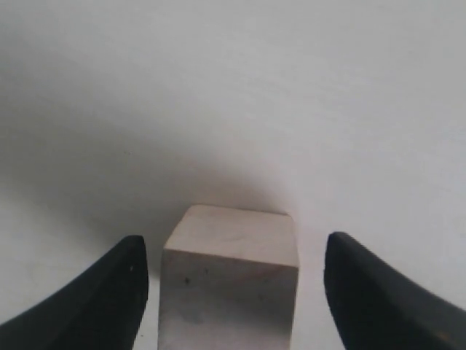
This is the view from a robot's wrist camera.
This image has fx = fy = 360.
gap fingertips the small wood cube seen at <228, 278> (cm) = 1.7
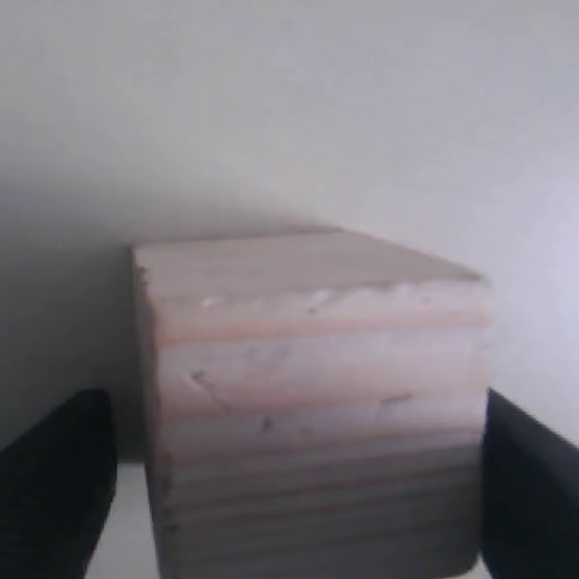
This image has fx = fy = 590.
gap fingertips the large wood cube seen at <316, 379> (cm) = 4.4
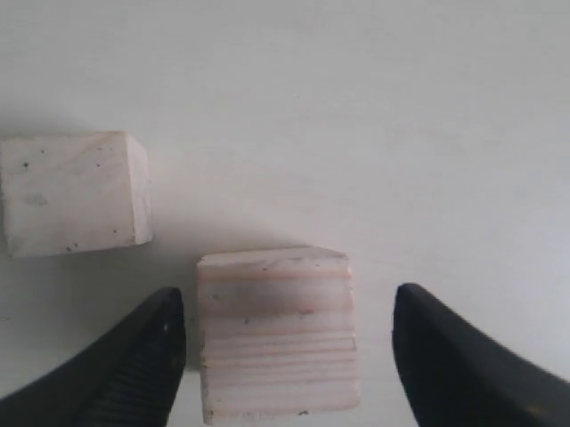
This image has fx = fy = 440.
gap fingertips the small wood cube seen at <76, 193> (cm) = 8.2
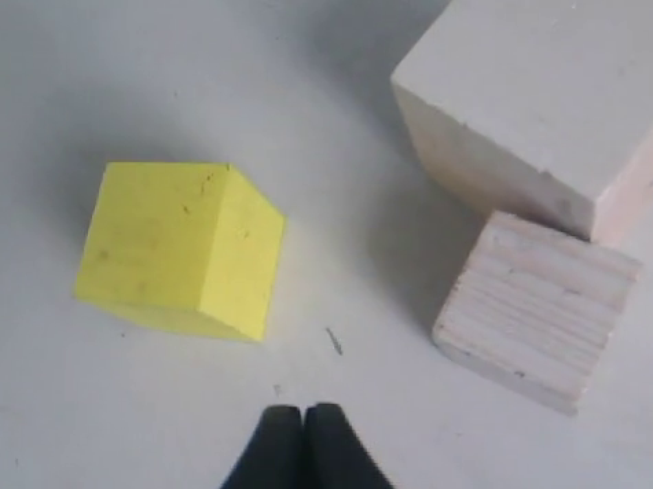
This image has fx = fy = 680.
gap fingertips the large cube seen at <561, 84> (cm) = 14.9
